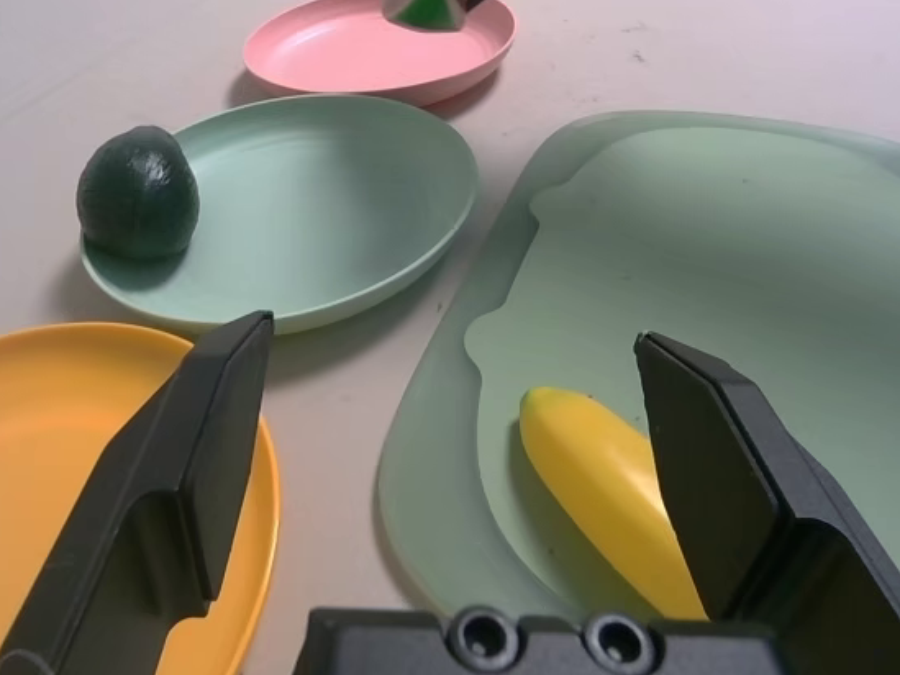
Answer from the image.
What would you say the width of the avocado at (136,185) is in inches? Say it as you would aloud. -> two inches
Tell me the distance from the viewpoint to the avocado at (136,185). Measure in inches. Say it as you would aloud. -> twelve inches
